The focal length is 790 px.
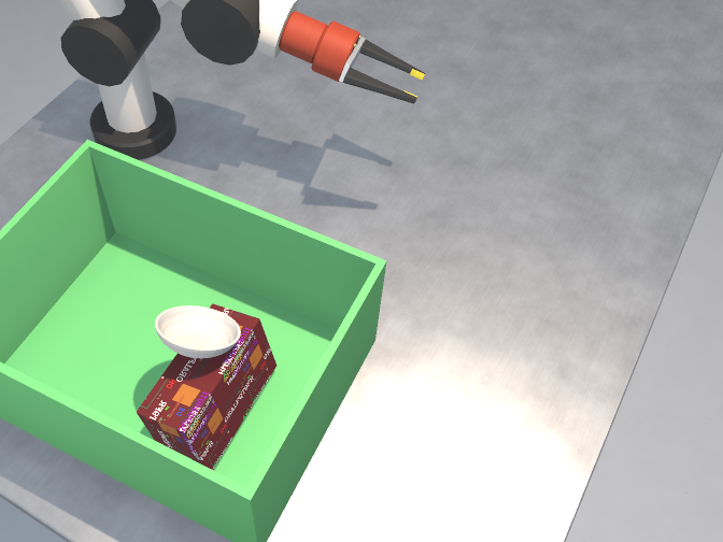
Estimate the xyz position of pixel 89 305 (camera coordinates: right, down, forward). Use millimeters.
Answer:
(-351, 45, 1005)

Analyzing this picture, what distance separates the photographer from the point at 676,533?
154.1 centimetres

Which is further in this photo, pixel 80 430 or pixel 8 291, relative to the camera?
pixel 8 291

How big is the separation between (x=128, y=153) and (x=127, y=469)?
1.672ft

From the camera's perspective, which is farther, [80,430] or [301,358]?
[301,358]

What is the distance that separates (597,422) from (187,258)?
0.56 meters

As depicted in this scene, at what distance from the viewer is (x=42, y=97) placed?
7.025ft

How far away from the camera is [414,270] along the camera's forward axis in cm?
107.3

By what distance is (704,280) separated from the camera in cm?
190.2

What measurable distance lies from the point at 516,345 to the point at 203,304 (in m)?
0.40

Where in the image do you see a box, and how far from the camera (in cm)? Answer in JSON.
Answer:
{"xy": [209, 395], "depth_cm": 82.7}

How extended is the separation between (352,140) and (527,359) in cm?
43.5

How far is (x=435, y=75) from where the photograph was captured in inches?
51.45

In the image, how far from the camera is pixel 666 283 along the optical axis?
3.558 ft

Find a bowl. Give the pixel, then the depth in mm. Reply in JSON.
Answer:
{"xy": [197, 331], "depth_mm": 877}

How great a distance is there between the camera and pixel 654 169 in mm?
1208

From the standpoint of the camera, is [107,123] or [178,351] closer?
[178,351]

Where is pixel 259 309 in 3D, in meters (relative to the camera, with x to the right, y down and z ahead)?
(-0.132, 0.049, 1.018)

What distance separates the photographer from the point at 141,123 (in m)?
1.14
